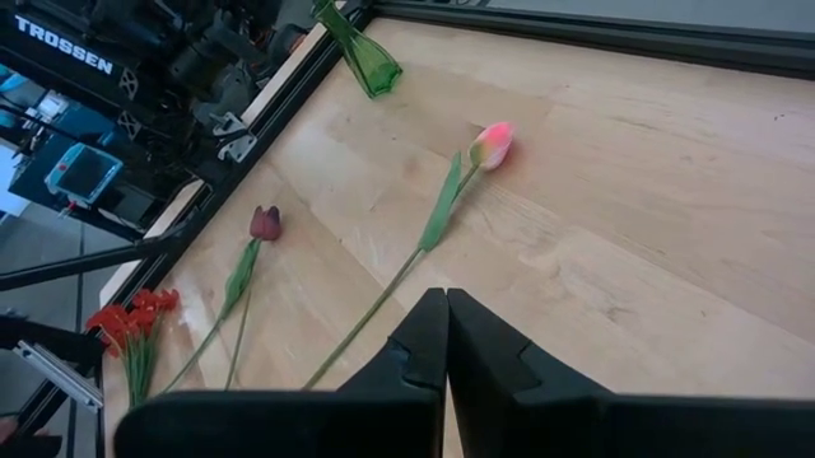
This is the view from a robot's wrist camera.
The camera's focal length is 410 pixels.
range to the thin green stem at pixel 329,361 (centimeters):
39.2
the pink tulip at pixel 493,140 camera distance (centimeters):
36.4
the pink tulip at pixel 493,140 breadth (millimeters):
30
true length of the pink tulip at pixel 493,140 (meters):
0.043
